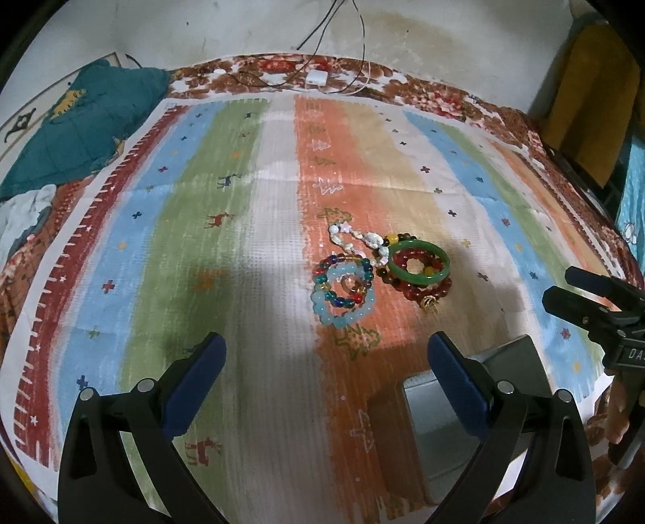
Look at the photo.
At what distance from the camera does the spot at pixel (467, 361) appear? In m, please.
0.079
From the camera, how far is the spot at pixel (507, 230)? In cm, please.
35.6
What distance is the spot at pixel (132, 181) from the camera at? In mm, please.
303
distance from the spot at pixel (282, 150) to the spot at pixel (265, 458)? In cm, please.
41.9
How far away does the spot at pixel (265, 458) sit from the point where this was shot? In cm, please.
14.1
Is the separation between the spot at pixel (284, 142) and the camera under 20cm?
No.
